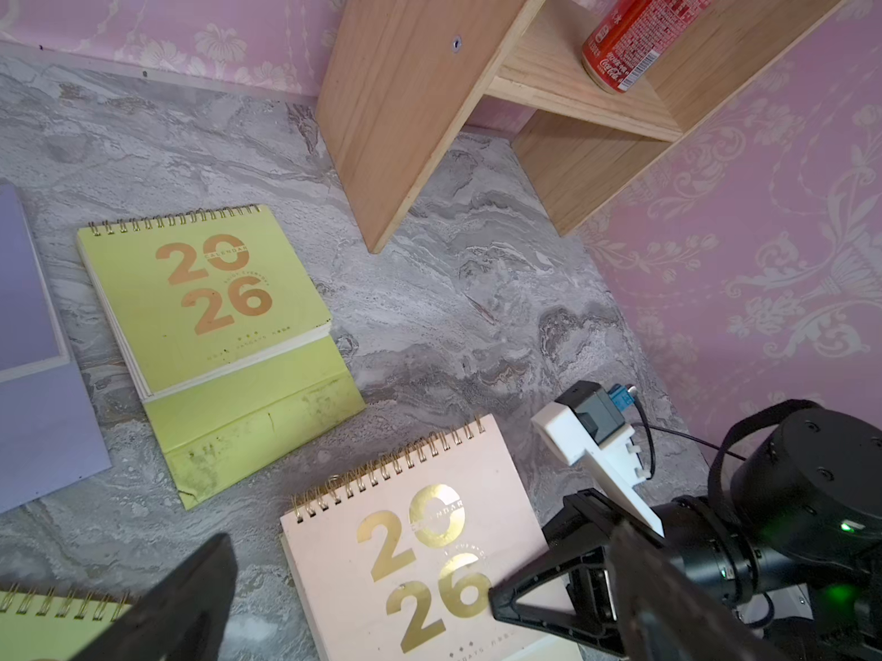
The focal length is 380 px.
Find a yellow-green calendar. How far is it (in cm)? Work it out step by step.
Pixel: (215, 308)
Endpoints: (177, 215), (276, 458)
Size in pixels = √((276 − 177)² + (458 − 215)²) = 262 px
Actual size ≈ 21.4 cm
Distance from the camera = focal length × actual size / size in pixels = 380 × 21.4 / 262 = 31.0 cm
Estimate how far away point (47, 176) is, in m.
0.304
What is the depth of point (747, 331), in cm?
60.1
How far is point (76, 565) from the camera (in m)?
0.225
